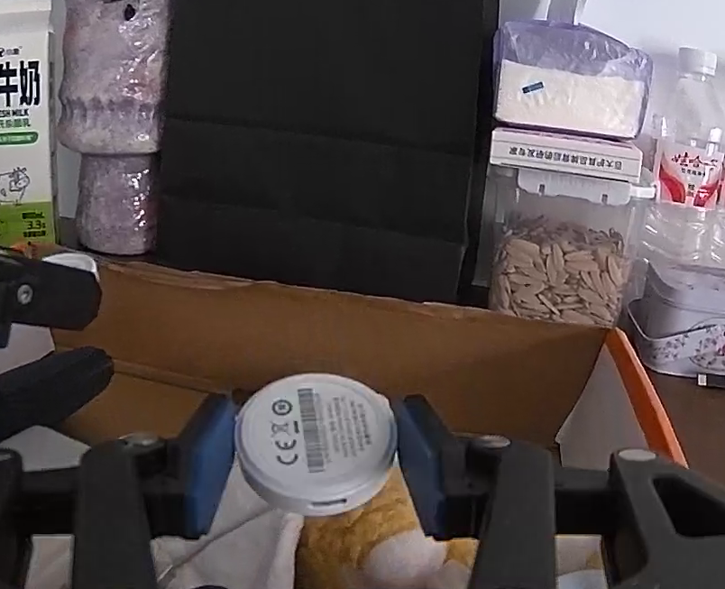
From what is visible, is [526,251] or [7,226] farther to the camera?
[7,226]

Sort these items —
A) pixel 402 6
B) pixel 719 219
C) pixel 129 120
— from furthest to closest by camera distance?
1. pixel 129 120
2. pixel 719 219
3. pixel 402 6

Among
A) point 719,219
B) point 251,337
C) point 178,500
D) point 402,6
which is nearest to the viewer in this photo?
point 178,500

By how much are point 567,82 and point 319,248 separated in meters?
0.22

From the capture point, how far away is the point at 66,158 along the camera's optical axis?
0.58m

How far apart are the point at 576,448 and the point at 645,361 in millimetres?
174

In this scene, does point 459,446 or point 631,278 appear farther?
point 631,278

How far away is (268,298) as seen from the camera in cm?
33.9

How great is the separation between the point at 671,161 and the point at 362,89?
24.5cm

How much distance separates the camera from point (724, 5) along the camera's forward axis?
0.47m

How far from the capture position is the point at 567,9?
41.6 cm

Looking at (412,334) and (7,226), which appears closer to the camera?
(412,334)

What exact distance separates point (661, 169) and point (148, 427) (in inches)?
16.03

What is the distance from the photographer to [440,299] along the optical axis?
1.617 ft

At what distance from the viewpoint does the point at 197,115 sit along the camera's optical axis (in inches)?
20.38

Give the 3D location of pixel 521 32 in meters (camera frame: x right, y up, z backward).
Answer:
(0.104, 0.167, -0.400)

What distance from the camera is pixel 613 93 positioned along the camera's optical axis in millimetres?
402

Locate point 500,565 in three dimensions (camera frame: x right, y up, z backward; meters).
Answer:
(0.015, -0.029, -0.067)

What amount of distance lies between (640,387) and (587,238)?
0.22 meters

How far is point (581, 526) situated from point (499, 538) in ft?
0.09

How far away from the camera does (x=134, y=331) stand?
364 millimetres

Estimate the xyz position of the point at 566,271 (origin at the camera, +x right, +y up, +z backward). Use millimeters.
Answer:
(143, 15, -455)

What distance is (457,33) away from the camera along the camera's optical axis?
0.43 m
